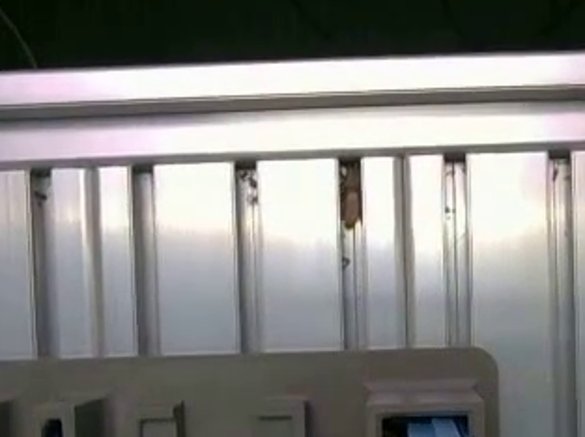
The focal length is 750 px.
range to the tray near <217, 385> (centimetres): 27.9
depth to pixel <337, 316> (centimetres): 28.2
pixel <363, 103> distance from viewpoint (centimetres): 29.1
